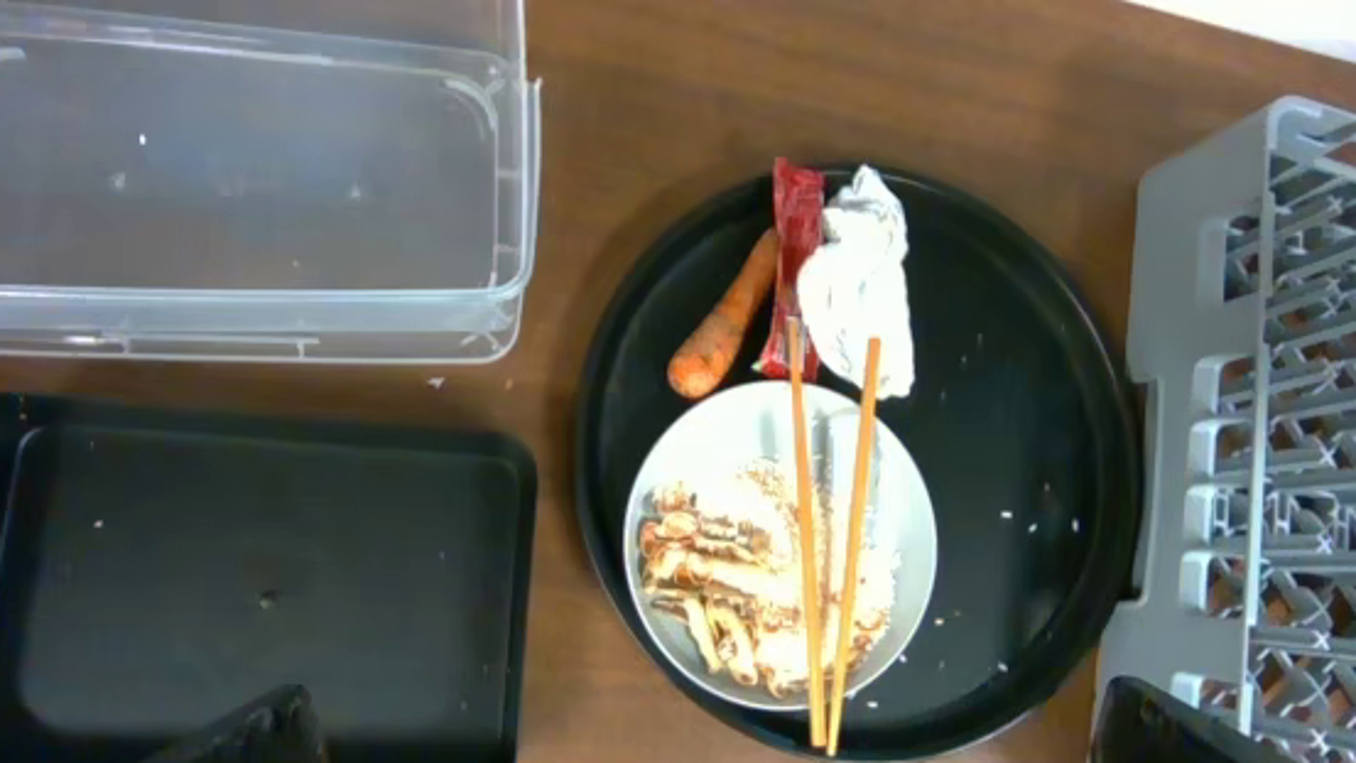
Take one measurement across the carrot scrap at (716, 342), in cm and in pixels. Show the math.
True size ≈ 10.1 cm
Endpoints: (678, 394), (776, 262)
Size in pixels = √((776 - 678)² + (394 - 262)²) = 164 px
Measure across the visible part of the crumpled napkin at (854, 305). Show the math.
True size ≈ 12.7 cm
Endpoints: (849, 185), (858, 386)
Size in pixels = √((858 - 849)² + (386 - 185)²) = 201 px
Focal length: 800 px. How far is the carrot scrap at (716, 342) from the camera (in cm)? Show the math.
Depth = focal length · true size / size in pixels = 800 · 10.1 / 164 = 49.3 cm
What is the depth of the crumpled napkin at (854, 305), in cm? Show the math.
Depth = focal length · true size / size in pixels = 800 · 12.7 / 201 = 50.5 cm
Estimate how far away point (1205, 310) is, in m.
0.498
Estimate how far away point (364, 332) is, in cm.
43.7
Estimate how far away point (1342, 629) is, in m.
0.546
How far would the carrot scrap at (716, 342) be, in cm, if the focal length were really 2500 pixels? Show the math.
Depth = focal length · true size / size in pixels = 2500 · 10.1 / 164 = 154.0 cm
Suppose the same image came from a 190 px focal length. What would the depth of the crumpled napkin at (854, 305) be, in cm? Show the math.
Depth = focal length · true size / size in pixels = 190 · 12.7 / 201 = 12.0 cm
